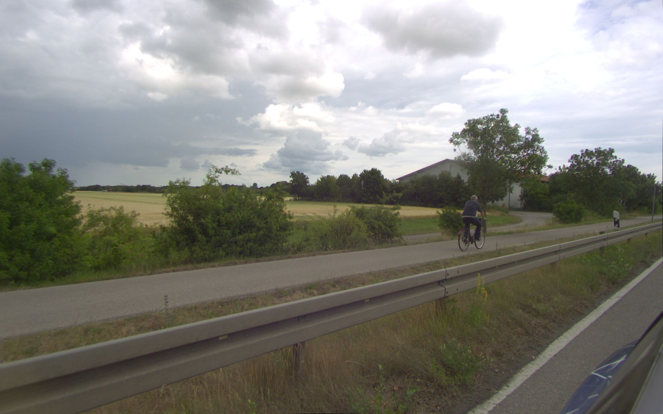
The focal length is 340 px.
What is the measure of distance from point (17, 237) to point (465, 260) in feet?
32.7

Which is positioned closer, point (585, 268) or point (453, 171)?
point (585, 268)

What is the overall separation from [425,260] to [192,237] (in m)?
6.41

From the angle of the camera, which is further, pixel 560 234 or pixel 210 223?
pixel 560 234

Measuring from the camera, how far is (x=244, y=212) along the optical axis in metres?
9.56

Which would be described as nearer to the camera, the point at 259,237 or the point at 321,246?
the point at 259,237

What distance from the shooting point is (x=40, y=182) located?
23.0 feet

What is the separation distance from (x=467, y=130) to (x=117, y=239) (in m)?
17.7

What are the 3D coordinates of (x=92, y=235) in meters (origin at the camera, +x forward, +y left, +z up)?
(6.92, 4.74, -0.62)

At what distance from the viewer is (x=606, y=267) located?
690cm

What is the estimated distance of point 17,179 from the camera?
6.87 m

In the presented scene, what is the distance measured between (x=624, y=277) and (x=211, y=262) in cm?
864

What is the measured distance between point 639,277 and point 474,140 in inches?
506

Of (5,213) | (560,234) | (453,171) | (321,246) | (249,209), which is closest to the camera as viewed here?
(5,213)

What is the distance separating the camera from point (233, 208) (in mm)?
9441

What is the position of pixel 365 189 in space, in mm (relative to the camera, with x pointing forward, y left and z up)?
(73957, -8193, 2899)

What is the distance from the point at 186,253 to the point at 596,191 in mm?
48391

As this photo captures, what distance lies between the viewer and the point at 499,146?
1913 centimetres

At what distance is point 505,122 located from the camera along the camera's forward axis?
1765 cm

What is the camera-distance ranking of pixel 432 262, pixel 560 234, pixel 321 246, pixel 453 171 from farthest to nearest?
pixel 453 171
pixel 560 234
pixel 321 246
pixel 432 262

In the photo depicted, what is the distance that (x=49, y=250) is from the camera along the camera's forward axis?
22.4 ft

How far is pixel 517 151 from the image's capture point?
60.1ft

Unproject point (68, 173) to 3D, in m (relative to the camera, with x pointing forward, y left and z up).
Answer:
(7.85, 5.92, 0.66)
